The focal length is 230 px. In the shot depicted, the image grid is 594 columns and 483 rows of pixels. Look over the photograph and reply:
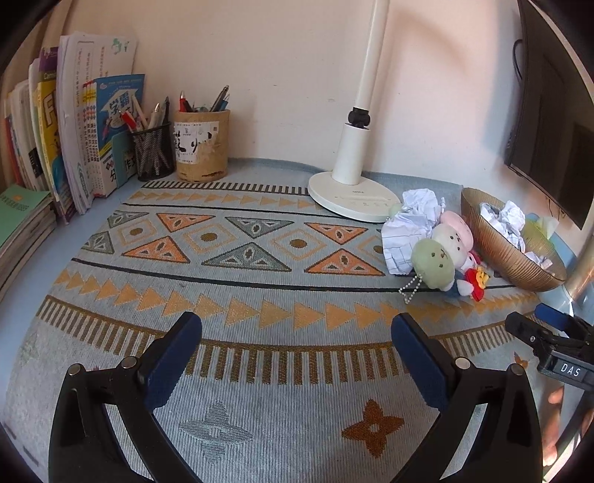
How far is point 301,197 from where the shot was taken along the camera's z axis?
0.346 m

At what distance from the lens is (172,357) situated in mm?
71

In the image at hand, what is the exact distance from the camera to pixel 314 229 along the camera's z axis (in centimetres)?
28.2

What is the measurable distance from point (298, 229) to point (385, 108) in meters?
0.311

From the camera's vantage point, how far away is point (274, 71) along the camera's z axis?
317 millimetres

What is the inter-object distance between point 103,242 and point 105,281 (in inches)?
2.94

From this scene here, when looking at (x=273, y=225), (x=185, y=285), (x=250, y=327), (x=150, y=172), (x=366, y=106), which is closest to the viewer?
(x=250, y=327)

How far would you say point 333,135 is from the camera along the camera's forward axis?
1.300ft

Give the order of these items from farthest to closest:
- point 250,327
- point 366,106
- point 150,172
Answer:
point 150,172, point 366,106, point 250,327

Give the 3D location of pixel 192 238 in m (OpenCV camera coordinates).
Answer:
(-0.115, -0.011, 0.239)

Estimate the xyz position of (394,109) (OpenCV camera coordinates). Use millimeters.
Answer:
(196, -272, 356)

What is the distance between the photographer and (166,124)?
320 millimetres

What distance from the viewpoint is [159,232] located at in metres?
0.239

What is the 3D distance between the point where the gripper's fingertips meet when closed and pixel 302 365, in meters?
0.050

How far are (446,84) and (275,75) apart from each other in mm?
354

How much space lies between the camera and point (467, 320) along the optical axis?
186mm

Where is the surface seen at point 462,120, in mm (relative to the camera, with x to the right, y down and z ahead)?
(377, -285, 350)

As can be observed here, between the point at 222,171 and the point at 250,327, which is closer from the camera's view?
the point at 250,327

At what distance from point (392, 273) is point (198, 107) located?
15.60 inches

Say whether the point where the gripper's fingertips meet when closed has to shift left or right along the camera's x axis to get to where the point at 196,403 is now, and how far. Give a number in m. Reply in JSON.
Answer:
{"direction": "left", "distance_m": 0.062}

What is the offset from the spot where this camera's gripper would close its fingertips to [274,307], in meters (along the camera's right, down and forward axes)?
(-0.016, 0.014, 0.052)

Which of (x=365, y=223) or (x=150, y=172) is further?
(x=150, y=172)

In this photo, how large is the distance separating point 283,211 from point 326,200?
63mm

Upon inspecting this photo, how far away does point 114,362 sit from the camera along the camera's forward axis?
0.375 ft

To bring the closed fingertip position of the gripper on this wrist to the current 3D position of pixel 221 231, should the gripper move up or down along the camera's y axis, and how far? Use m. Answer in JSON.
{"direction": "up", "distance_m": 0.054}

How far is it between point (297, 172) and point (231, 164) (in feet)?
0.431

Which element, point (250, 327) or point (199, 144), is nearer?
point (250, 327)
